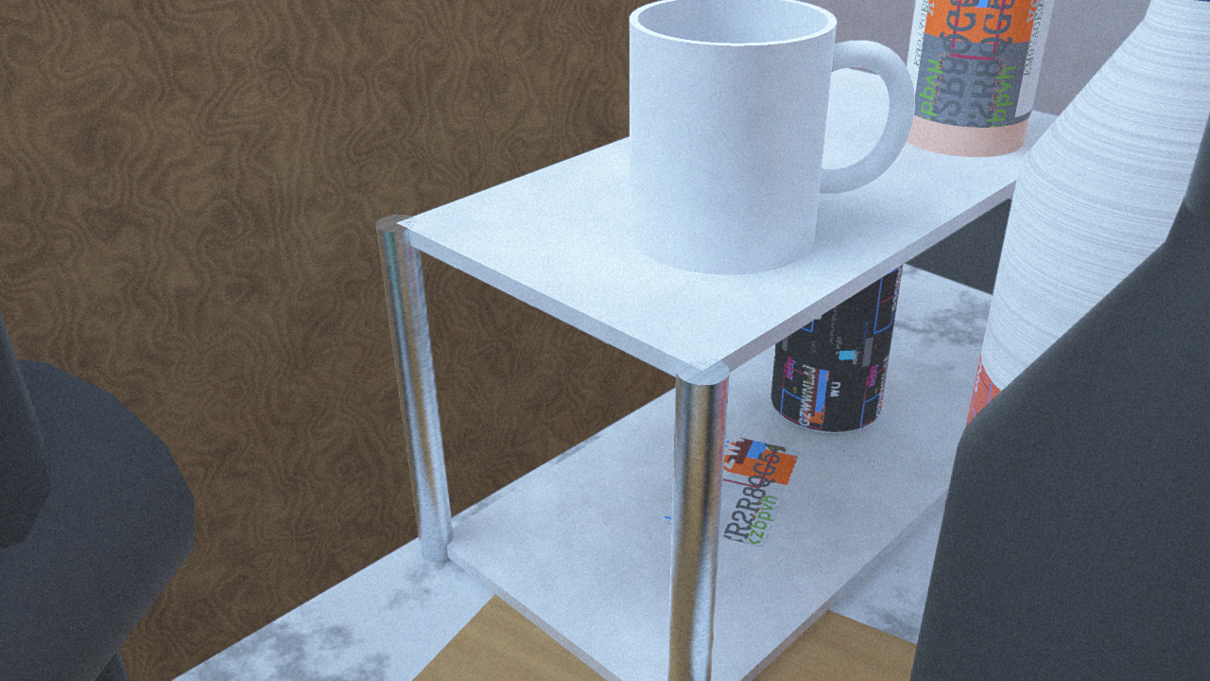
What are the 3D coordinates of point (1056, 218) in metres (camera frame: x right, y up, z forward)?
(0.148, 0.040, 0.340)

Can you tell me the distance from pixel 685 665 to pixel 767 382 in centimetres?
28.4

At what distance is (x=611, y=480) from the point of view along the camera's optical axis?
57.4cm

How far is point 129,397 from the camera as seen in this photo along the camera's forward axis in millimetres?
620

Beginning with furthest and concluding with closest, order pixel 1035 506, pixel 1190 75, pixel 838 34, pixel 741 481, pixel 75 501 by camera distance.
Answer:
pixel 838 34
pixel 741 481
pixel 1190 75
pixel 75 501
pixel 1035 506

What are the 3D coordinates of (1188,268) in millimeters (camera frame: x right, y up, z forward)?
(101, 13, 179)

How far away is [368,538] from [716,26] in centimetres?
52.7

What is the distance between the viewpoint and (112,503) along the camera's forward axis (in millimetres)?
252

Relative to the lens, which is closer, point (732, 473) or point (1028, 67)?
point (1028, 67)

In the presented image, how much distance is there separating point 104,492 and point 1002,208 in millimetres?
3175

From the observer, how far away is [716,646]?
0.470m

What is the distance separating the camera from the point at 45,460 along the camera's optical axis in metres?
0.244

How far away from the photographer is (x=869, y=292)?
0.556m

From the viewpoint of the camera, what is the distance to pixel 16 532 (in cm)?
22.8

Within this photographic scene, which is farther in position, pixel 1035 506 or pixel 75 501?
pixel 75 501

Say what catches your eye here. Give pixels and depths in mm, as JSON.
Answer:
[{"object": "mug", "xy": [742, 130], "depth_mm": 369}]

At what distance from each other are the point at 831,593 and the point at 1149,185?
0.831 ft

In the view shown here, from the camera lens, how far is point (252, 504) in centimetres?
71.3
